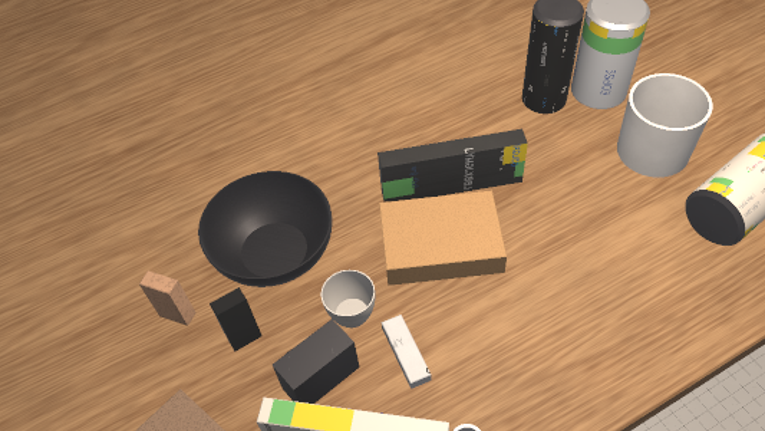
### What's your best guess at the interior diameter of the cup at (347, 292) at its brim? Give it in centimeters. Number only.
4.9

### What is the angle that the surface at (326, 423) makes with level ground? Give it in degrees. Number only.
1

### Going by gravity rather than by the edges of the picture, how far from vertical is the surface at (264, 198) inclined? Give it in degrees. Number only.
38

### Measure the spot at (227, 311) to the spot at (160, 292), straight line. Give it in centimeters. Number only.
7.6

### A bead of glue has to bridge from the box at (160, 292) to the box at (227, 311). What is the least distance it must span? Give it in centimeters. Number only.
4.6

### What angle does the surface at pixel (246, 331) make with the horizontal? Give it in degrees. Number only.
90

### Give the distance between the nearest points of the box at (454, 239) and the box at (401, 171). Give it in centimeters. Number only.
1.9

